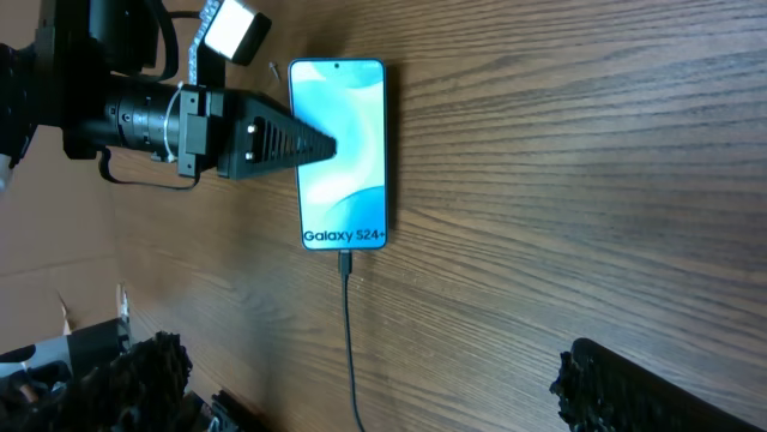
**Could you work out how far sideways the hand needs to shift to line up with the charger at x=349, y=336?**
35 millimeters to the left, more or less.

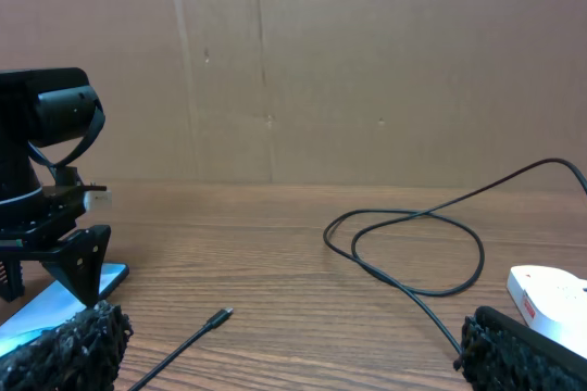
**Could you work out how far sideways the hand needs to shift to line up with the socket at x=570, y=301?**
211 millimeters to the right, more or less.

